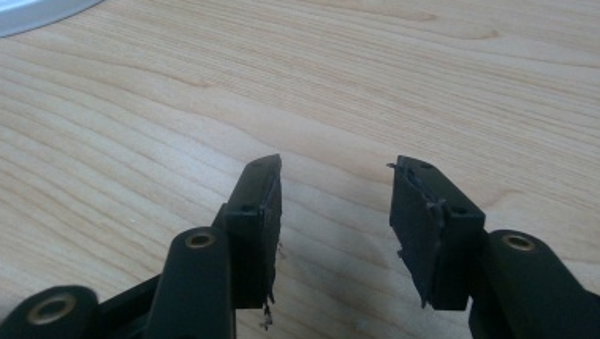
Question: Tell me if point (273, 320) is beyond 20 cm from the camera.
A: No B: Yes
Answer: A

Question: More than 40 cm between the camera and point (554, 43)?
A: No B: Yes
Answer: A

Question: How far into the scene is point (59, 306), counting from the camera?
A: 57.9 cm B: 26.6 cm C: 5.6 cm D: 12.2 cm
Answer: C

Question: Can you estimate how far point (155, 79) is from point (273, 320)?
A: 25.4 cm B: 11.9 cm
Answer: B

